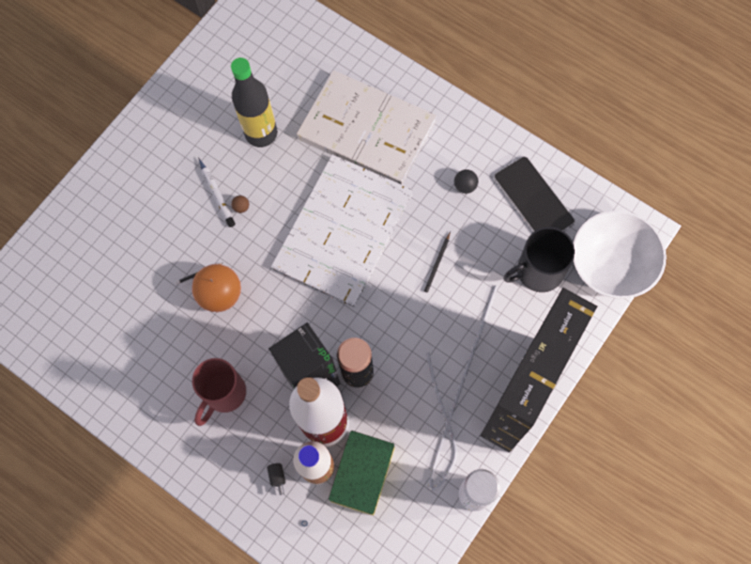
Question: Give the 3D distance separating the book at 342,230 and the box at 303,357. (in feet) A rough figure will do.
Answer: 1 ft

Question: Give the 3D distance separating the spot at 707,39 and the spot at 292,234. (in feet) A rough figure will do.
Answer: 5 ft

Question: Give the 3D distance separating the can at 355,362 and the spot at 535,462. (in feet) A rough figure will do.
Answer: 4 ft

Question: Give the 3D distance separating the spot at 342,258 and the spot at 335,396. (in feet) A rough figure will do.
Answer: 1 ft

Question: Give the 3D distance separating the spot at 555,136 and the spot at 247,110. (in feet) A rough figure will do.
Answer: 4 ft

Question: Along the viewing direction, how far away is the box at 303,357 in feet? A rough figure will do.
Answer: 4 ft

Question: Range to the spot at 247,110 in feet? A rough figure will do.
Answer: 5 ft

Question: what is distance of the book at 342,230 to the camera
(in feet) A rough figure will do.
Answer: 5 ft

